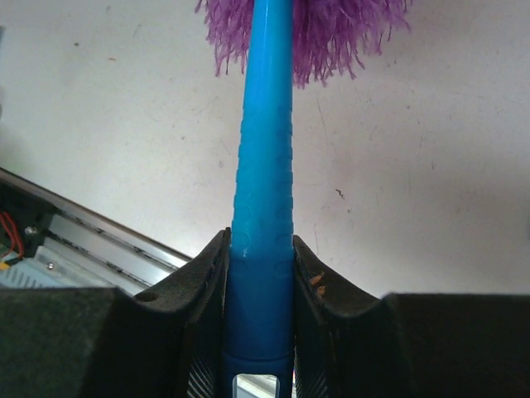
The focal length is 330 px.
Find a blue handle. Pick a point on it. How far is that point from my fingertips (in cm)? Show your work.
Where the fingertips would meet: pixel (260, 240), depth ≈ 14.9 cm
Blue handle: pixel (258, 306), depth ≈ 10.1 cm
Ahead = object depth - fingertip depth = 10.1 - 14.9 = -4.8 cm
Right of the fingertips ≈ 0.0 cm
Down from the fingertips ≈ 1.5 cm
Total distance = sqrt(ahead^2 + right^2 + down^2) = sqrt((-4.8)^2 + 0.0^2 + 1.5^2) = 5.0 cm
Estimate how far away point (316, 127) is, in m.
0.314
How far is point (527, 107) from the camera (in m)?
0.266
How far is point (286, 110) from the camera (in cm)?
12.0
